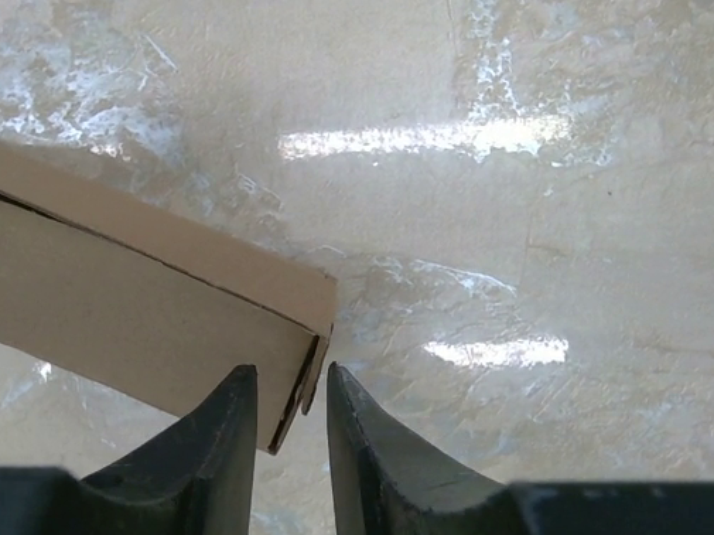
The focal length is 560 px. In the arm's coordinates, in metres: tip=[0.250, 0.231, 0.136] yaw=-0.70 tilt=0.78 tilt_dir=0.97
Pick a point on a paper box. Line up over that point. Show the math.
Paper box: pixel (44, 275)
Going straight down, the gripper lands at: (300, 356)
Offset right in the image ≈ -0.084 m
Offset up in the image ≈ 0.026 m
Image right, in the arm's axes = (cos(yaw), sin(yaw)) = (cos(-0.70), sin(-0.70)) = (0.765, -0.644)
Image up, in the arm's axes = (-sin(yaw), cos(yaw)) = (0.644, 0.765)
Move = offset right · image right + offset up · image up = -0.084 · (0.765, -0.644) + 0.026 · (0.644, 0.765) = (-0.048, 0.074) m
New position = tip + move = (0.250, 0.231) + (-0.048, 0.074) = (0.202, 0.305) m
Distance to move = √((-0.048)² + 0.074²) = 0.088 m
Lined up before moving (within 0.02 m)? 0.088 ≥ 0.02, so no
